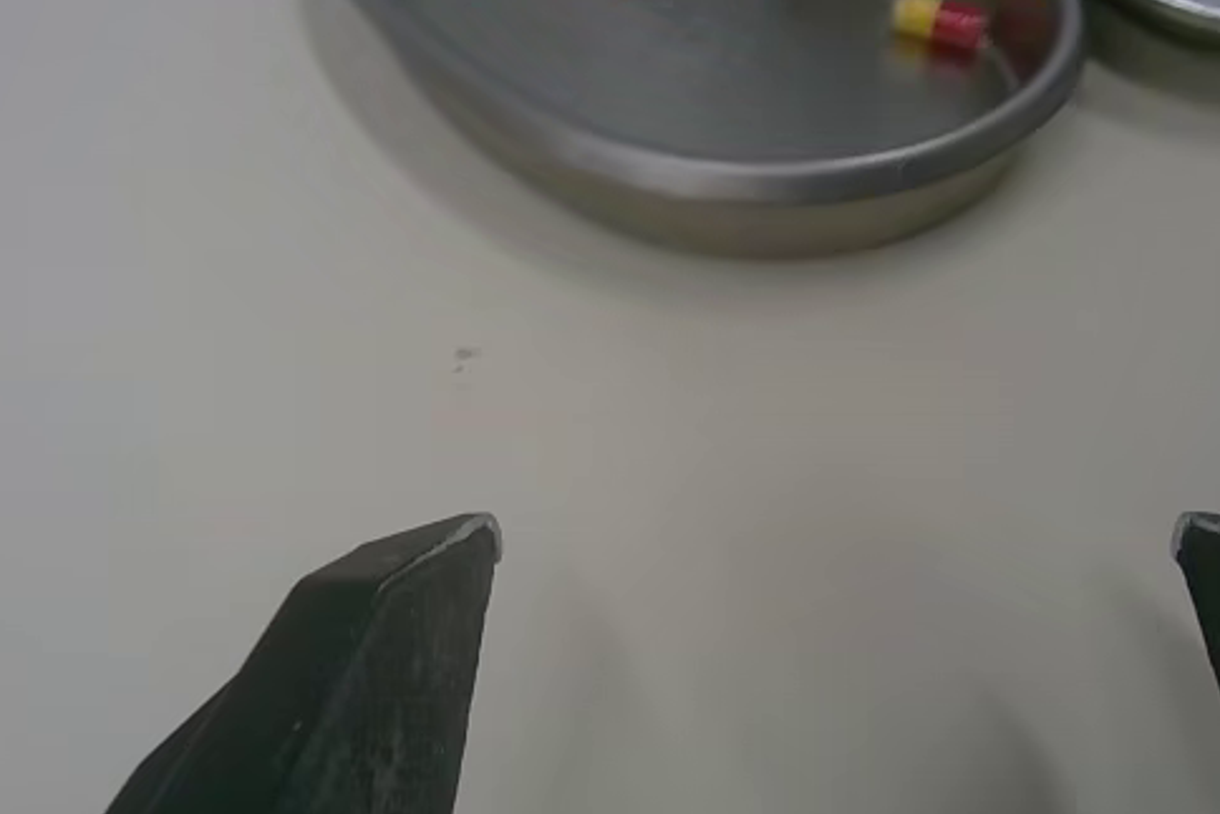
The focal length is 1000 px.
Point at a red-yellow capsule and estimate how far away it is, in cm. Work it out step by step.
Position in the image: (951, 23)
Endpoints: (892, 8), (985, 33)
Apparent span = √((985 − 892)² + (33 − 8)²) = 96 px
True span ≈ 1.9 cm
Distance = focal length × true span ÷ apparent span = 1000 × 1.9 ÷ 96 = 19.8 cm
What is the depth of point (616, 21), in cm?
19.9
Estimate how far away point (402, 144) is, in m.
0.180
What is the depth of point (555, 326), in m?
0.158
